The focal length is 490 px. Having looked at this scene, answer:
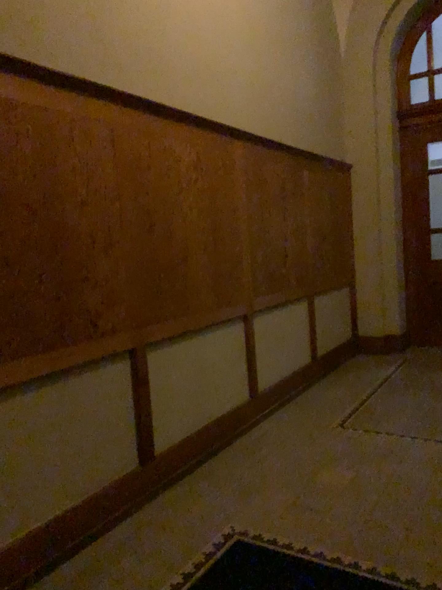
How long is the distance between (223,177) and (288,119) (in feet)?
4.60

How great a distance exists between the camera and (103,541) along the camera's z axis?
2.40 metres

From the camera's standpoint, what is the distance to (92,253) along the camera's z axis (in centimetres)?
247

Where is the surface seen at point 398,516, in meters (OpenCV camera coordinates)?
(0.89, 1.13, 2.46)

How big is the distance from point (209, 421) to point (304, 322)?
171 cm

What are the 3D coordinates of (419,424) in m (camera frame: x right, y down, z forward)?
(1.45, 0.98, 3.59)

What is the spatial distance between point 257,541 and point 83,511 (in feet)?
2.82

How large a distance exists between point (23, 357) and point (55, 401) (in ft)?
0.96

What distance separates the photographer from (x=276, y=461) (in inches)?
124

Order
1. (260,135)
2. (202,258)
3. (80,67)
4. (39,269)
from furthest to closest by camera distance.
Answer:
1. (260,135)
2. (202,258)
3. (80,67)
4. (39,269)

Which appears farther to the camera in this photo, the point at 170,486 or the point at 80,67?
the point at 170,486

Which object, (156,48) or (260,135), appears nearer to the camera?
(156,48)

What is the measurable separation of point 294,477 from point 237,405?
0.86 meters

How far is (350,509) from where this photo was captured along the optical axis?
100 inches

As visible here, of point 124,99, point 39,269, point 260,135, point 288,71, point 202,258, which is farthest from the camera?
point 288,71

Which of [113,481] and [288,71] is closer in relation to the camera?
[113,481]

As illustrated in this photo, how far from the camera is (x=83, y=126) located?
244cm

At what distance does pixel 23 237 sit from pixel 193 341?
1415mm

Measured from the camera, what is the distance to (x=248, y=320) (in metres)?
3.85

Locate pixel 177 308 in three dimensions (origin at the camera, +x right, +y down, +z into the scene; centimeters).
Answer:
(-27, 13, 308)

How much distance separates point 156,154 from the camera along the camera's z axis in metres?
2.93

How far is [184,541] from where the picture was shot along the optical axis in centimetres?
236

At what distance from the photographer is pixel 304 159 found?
4770 mm
